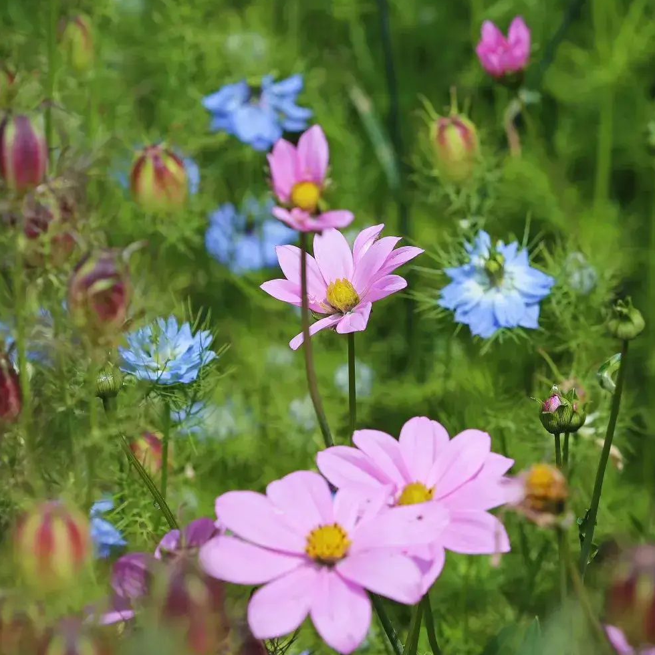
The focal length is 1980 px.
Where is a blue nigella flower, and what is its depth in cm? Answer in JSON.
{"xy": [494, 287], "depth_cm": 70.5}
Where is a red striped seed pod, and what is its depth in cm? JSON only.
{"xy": [52, 545], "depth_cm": 45.8}
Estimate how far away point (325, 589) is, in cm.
48.3
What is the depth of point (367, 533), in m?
0.490
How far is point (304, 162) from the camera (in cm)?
50.7
